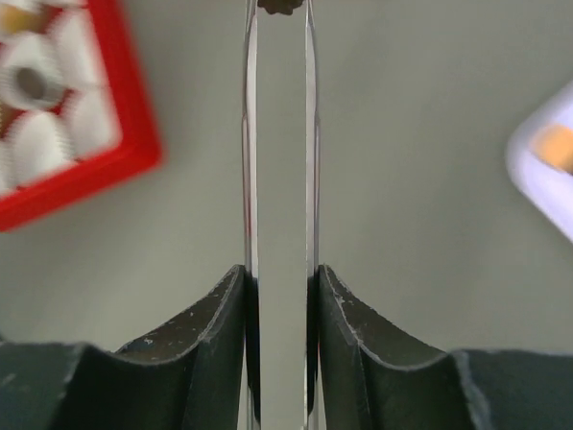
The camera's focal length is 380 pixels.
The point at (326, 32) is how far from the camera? 32.1 cm from the camera.
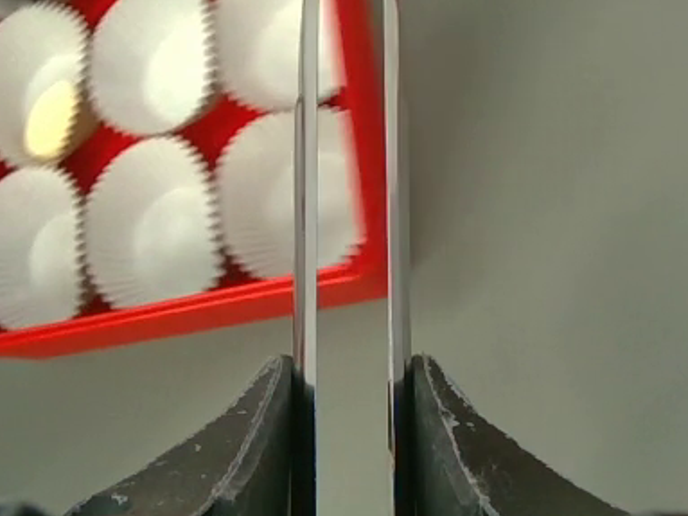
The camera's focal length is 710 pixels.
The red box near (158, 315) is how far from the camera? 27.1 cm from the camera.
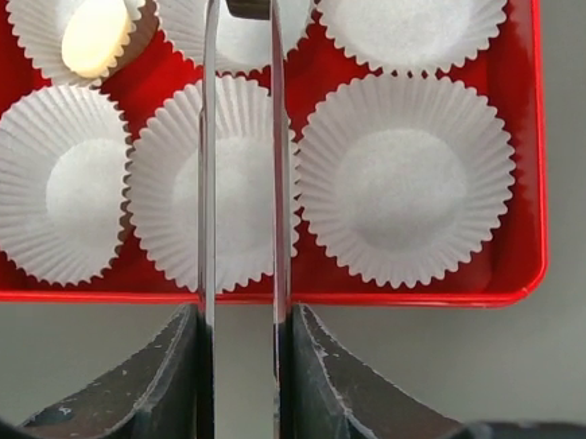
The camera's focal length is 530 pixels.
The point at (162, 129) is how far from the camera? 20.3 cm from the camera.
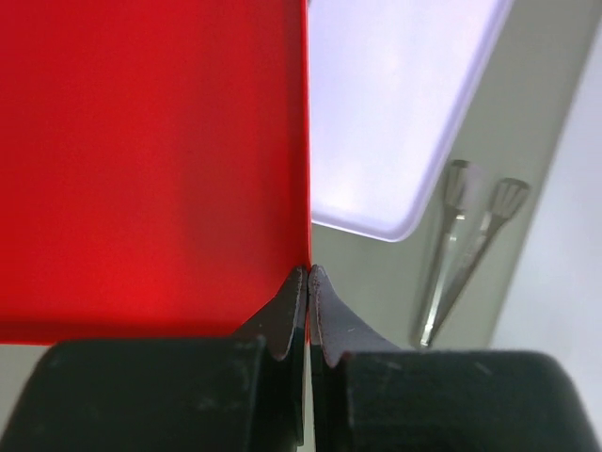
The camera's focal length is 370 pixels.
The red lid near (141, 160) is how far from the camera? 14.8 cm from the camera.
